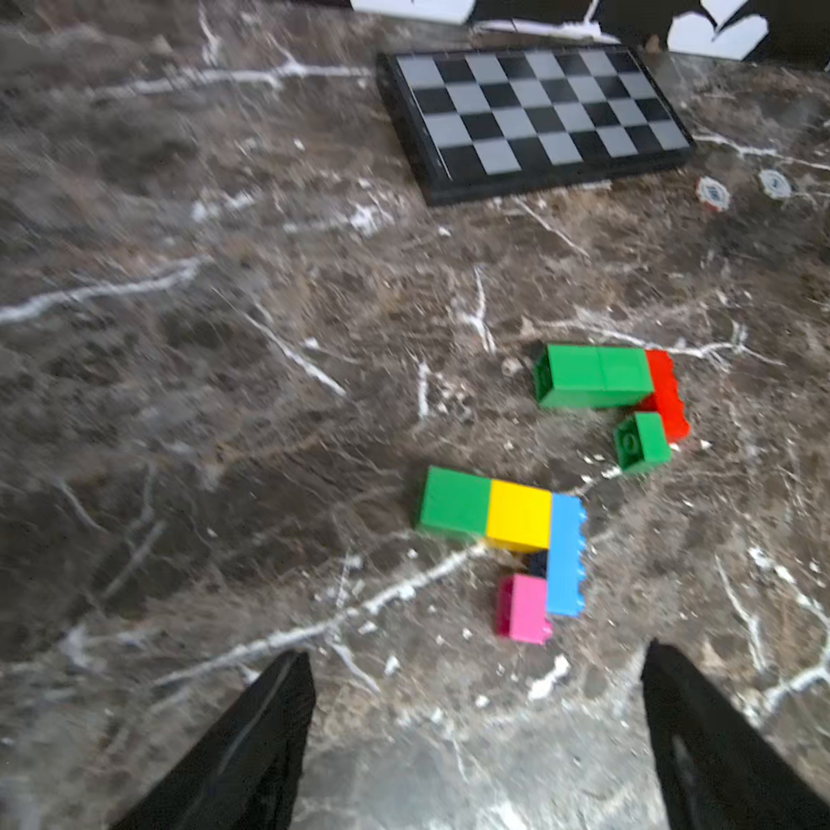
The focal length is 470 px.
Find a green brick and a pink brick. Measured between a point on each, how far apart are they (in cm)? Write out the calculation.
Green brick: pixel (457, 494), depth ≈ 27.3 cm
Pink brick: pixel (521, 597), depth ≈ 25.9 cm
Gap across the image ≈ 6.3 cm
Depth gap = 27.3 − 25.9 = 1.4 cm
Straight-line distance = √(gap across the image² + depth gap²) = √(6.3² + 1.4²) = 6.5 cm
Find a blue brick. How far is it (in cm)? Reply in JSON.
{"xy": [568, 511], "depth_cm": 28.3}
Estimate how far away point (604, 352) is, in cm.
33.4
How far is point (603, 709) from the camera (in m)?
0.276
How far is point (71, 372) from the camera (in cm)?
28.0
